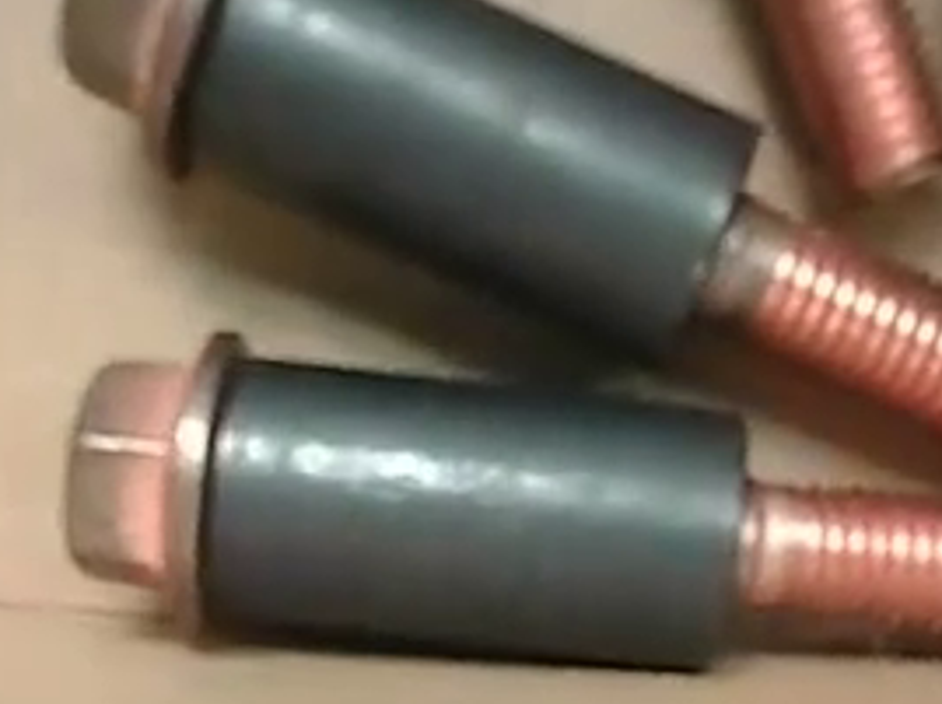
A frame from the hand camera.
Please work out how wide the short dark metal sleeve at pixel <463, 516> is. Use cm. 1.7 centimetres.
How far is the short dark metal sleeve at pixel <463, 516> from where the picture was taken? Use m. 0.101 metres.
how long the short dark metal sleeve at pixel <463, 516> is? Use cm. 3.3 centimetres.
